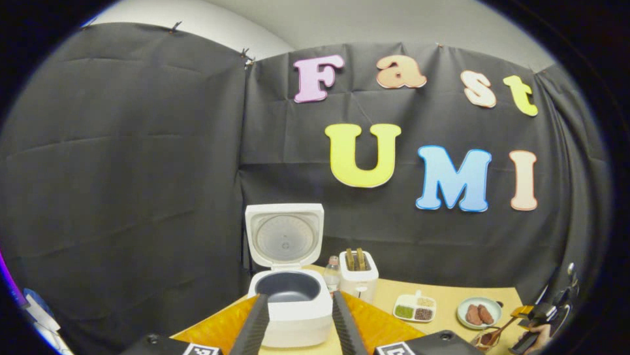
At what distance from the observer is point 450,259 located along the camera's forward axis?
79.0cm

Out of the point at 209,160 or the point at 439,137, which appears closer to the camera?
the point at 439,137

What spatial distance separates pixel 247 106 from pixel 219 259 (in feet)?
3.508

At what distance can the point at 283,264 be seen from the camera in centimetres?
68.1

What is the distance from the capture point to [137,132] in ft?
2.011

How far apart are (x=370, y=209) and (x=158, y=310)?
1.172 m

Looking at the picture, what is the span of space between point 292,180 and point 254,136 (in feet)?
1.288

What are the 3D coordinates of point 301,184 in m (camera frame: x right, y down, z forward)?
(-0.067, 0.038, 1.070)

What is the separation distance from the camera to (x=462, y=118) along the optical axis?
2.453ft

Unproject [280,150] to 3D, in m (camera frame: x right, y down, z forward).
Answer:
(-0.187, -0.173, 1.121)

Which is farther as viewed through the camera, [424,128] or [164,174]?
[424,128]

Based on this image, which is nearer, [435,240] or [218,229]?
[435,240]

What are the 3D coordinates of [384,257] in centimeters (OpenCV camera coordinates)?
(35.6, 43.7, 92.3)

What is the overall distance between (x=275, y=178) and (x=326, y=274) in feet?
2.141

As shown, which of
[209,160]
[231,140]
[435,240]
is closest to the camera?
[435,240]

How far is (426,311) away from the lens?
52.4cm

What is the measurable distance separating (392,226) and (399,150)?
0.399 metres

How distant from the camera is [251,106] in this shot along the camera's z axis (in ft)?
4.018

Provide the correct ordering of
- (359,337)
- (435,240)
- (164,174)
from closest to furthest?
(359,337)
(164,174)
(435,240)

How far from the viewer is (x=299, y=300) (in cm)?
60.4

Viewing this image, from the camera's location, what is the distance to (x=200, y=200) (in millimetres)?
913

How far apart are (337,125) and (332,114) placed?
8.4cm

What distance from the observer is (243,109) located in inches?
48.93
